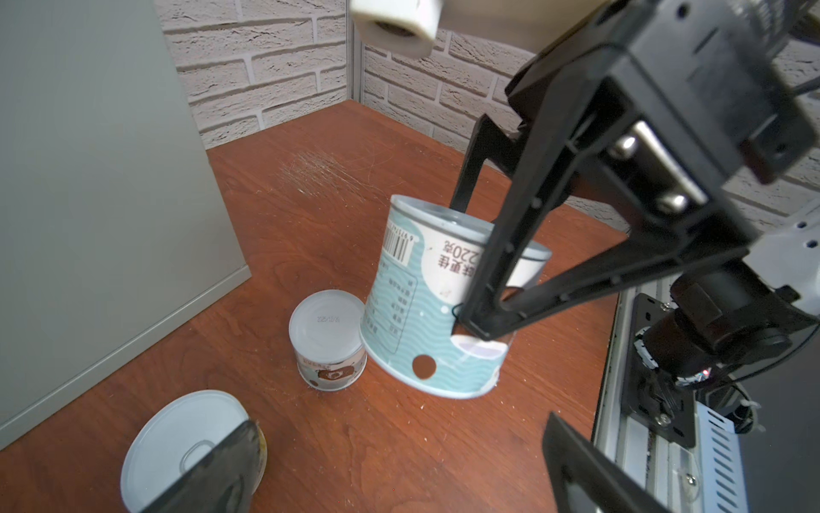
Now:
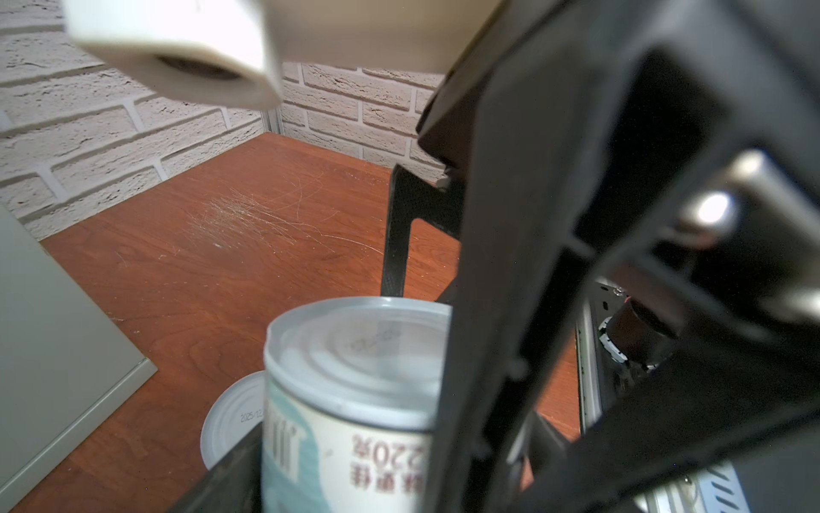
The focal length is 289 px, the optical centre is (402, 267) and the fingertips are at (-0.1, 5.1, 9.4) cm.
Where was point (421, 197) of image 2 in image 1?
[496, 142]
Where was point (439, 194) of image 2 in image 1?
[509, 142]
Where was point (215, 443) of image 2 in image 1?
[299, 331]
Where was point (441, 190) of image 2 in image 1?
[512, 140]
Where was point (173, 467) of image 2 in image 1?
[258, 347]
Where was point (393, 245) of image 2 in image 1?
[468, 174]
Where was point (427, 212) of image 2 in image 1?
[497, 154]
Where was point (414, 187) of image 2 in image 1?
[493, 133]
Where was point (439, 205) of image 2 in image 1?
[506, 151]
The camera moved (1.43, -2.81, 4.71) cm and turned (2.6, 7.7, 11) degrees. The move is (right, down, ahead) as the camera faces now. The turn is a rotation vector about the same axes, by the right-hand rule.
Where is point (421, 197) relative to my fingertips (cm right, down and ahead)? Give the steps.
Same point in image 1: (496, 142)
Lens distortion: small, but non-square pixels can throw off triangulation
Depth by eye ≈ 12.2 cm
Right of the camera ≈ 0.8 cm
Down from the camera ≈ -2.7 cm
Offset = (right, down, depth) - fingertips = (0.8, -2.7, 12.2) - (-0.1, 5.1, 9.4) = (0.9, -7.8, 2.8) cm
Between the fingers? no
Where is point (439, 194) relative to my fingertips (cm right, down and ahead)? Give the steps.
Same point in image 1: (509, 142)
Lens distortion: small, but non-square pixels can throw off triangulation
Depth by eye ≈ 12.4 cm
Right of the camera ≈ 1.6 cm
Down from the camera ≈ -2.9 cm
Offset = (right, down, depth) - fingertips = (1.6, -2.9, 12.4) - (-0.1, 5.1, 9.4) = (1.7, -8.0, 3.0) cm
Between the fingers? no
